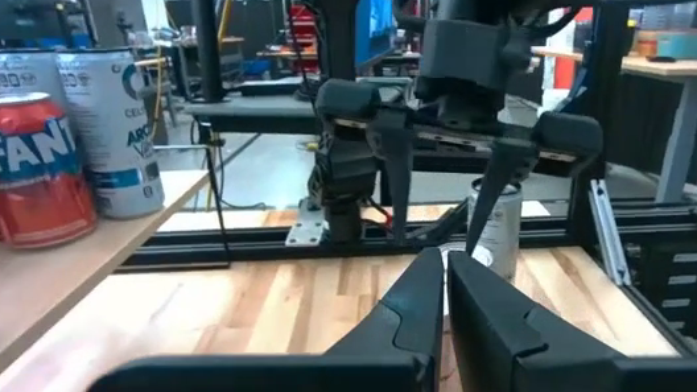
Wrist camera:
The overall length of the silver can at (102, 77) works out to 15.2 centimetres.
